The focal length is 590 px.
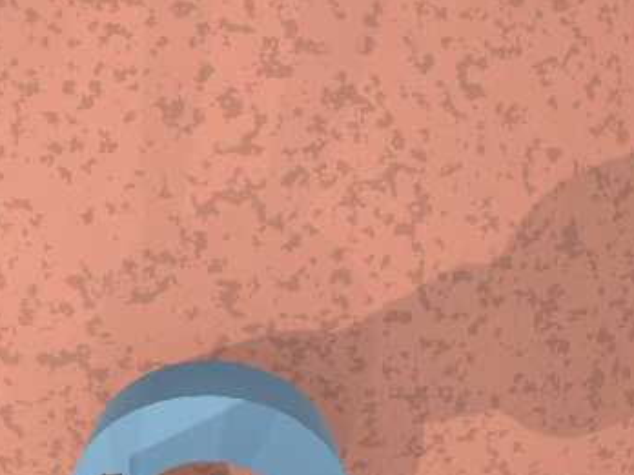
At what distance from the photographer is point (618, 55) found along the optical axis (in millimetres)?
130

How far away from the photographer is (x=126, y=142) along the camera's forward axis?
0.12m

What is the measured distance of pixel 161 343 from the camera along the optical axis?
0.408ft

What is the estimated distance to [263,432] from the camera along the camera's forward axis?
0.11 metres

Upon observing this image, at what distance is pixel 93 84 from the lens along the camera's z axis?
4.46 inches

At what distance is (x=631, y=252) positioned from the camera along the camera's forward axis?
0.455 ft
